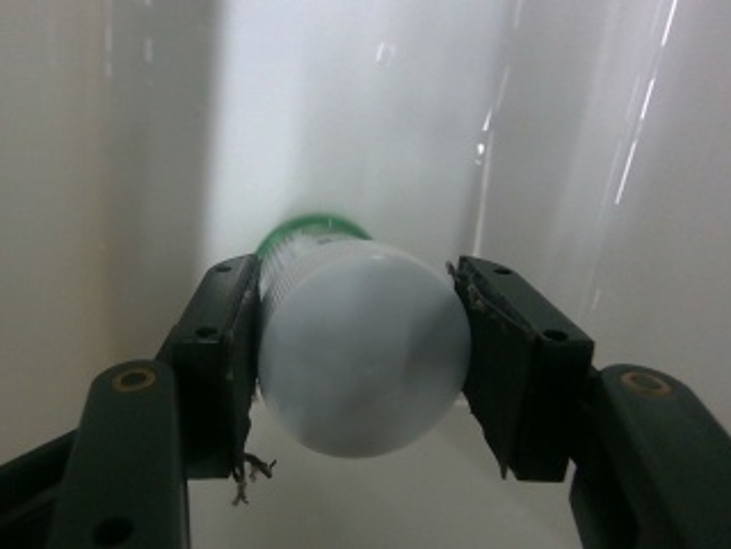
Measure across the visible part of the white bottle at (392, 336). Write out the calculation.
Real size ≈ 3.8 cm
Opposite edges: (259, 336), (469, 336)
Apparent size = 469 - 259 = 210 px
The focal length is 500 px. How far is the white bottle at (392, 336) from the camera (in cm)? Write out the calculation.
Distance = focal length × real size / apparent size = 500 × 3.8 / 210 = 9.0 cm
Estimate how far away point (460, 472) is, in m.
0.181
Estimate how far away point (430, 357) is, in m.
0.090
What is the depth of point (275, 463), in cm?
17.6
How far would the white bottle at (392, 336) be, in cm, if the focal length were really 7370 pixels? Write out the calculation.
Distance = focal length × real size / apparent size = 7370 × 3.8 / 210 = 133.4 cm
